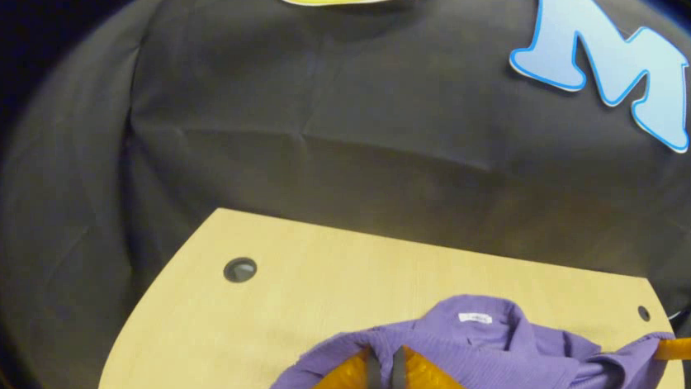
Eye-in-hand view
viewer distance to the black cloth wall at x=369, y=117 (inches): 15
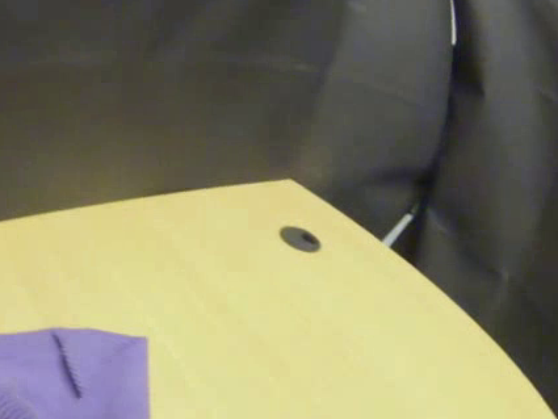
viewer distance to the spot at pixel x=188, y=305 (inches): 14
